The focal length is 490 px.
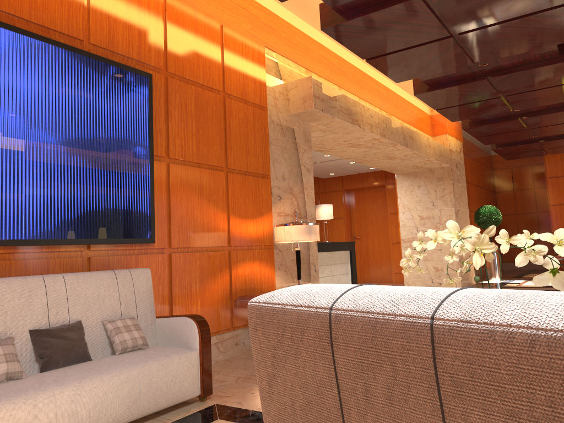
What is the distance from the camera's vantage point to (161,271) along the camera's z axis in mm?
4132

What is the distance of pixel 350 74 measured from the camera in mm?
7856

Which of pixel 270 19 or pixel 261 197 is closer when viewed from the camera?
pixel 261 197

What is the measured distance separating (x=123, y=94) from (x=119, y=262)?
4.41 ft

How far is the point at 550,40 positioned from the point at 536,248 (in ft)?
15.2

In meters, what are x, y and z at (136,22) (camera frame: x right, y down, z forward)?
(-1.25, -1.45, 4.20)

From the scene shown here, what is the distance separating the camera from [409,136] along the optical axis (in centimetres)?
893

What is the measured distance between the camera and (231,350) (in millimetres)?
4829

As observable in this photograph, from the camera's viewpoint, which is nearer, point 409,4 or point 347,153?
point 409,4

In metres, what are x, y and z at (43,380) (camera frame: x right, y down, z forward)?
(-1.27, 1.00, 2.59)

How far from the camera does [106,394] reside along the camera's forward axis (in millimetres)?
2736

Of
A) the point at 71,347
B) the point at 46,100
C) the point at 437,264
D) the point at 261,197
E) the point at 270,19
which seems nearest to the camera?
the point at 71,347

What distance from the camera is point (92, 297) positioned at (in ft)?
10.6

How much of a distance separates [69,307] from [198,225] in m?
1.63

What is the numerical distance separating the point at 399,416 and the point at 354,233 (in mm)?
13812

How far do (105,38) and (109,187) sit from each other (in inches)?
47.7

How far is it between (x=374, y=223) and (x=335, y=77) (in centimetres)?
718

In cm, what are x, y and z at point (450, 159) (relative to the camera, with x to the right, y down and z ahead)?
(387, -75, 1118)

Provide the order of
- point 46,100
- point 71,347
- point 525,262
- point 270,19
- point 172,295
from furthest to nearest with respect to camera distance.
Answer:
point 270,19 → point 172,295 → point 46,100 → point 71,347 → point 525,262

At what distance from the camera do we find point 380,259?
13.6m

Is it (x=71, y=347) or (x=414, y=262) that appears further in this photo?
(x=71, y=347)

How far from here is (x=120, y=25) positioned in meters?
4.05

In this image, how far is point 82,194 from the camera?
353 centimetres
